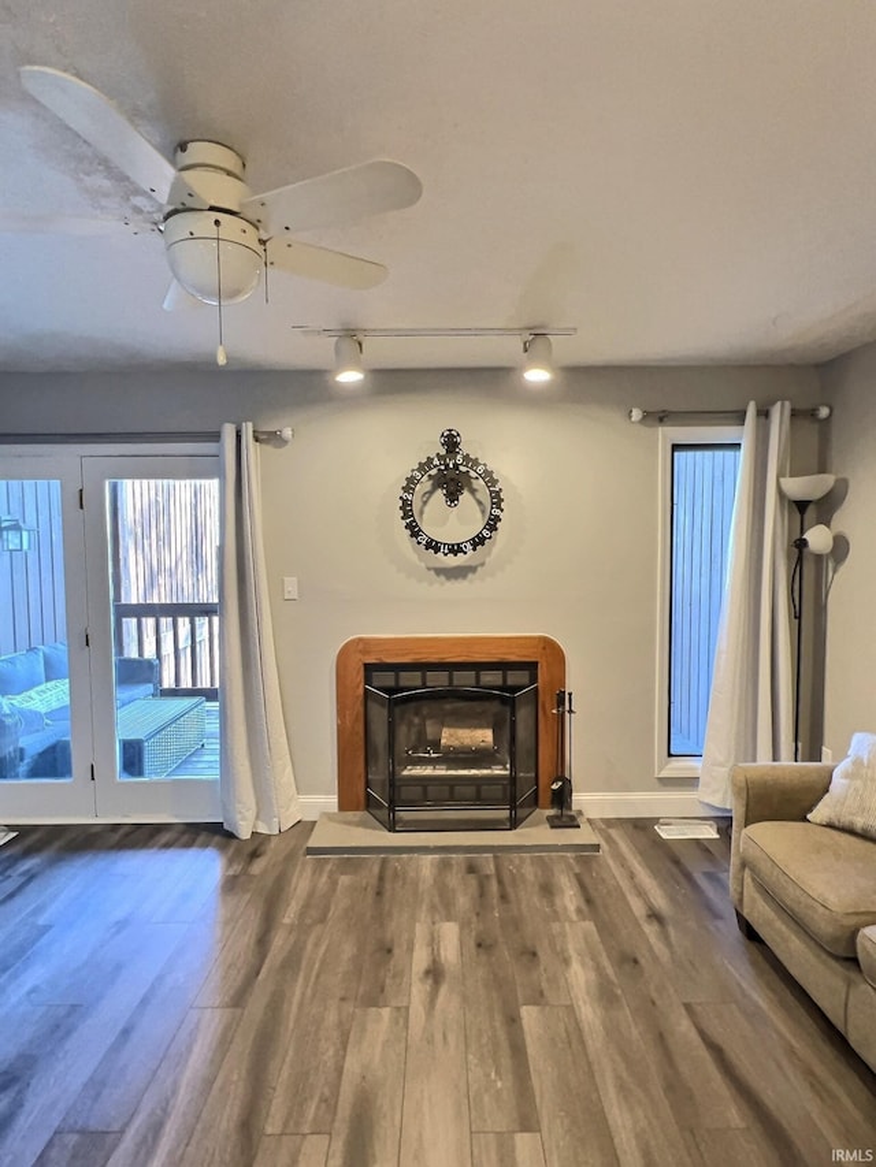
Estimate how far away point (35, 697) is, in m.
3.494
